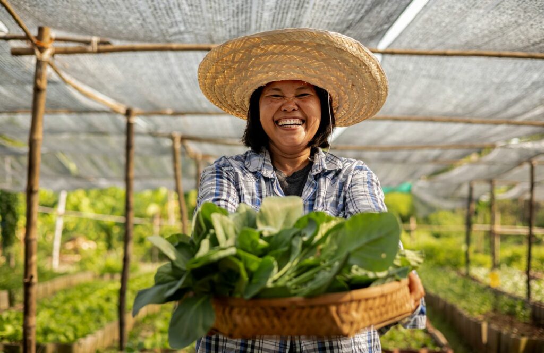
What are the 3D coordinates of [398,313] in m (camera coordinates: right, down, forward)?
(0.29, 0.31, 1.11)

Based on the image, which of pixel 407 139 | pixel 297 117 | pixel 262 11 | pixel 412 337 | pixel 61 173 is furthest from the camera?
pixel 61 173

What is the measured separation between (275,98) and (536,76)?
2278 millimetres

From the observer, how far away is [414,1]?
87.4 inches

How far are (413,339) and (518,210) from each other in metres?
12.2

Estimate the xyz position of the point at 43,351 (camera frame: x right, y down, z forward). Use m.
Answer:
(-1.74, 1.33, 3.74)

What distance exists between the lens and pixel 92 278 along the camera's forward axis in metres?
8.79

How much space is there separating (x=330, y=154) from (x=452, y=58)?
1739mm

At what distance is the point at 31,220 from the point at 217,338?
5.90 feet

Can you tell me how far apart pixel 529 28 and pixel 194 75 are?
2.07 m

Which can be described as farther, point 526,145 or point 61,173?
point 61,173

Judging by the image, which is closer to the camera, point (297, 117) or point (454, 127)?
point (297, 117)

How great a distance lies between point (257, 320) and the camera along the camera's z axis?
979 millimetres

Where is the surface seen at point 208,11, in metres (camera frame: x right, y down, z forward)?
(-0.30, -0.79, 2.34)

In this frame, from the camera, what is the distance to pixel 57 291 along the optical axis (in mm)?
7258

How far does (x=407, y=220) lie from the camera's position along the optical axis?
13852 millimetres

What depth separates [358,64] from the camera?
173 centimetres

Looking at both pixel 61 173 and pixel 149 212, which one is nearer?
pixel 61 173

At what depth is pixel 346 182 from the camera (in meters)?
1.60

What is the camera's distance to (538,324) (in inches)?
206

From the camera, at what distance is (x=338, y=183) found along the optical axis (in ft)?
5.29

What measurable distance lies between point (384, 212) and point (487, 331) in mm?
4120

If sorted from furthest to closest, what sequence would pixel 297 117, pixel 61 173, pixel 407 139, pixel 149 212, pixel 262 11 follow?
pixel 149 212, pixel 61 173, pixel 407 139, pixel 262 11, pixel 297 117
